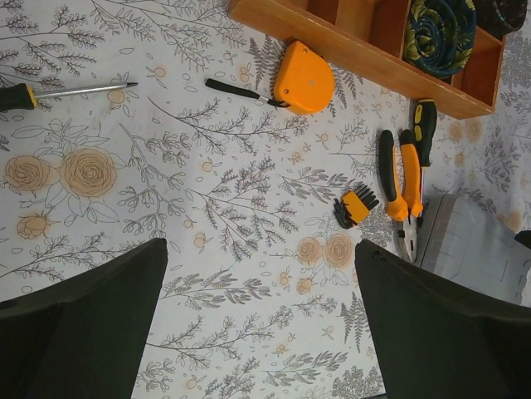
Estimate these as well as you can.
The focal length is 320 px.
In image terms, is the longer screwdriver at [19, 96] left of the end effector? -> yes
The grey case at [467, 247] is on the left or the right of the end effector? -> right
Let me know the depth of the grey case at [467, 247]. -> 39.2 cm
How far should the end effector advance along its axis to be level with the longer screwdriver at [19, 96]? -> 11.7 cm
